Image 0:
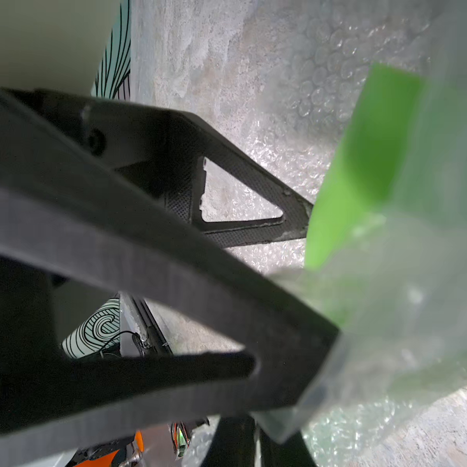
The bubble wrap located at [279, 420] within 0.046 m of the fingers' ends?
yes
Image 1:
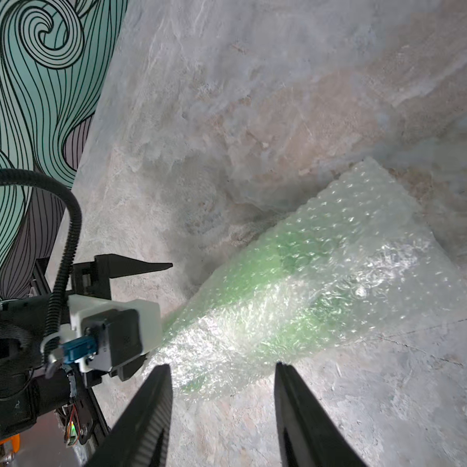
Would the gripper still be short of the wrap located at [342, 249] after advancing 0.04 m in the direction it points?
yes
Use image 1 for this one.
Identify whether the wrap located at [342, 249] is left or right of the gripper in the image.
right
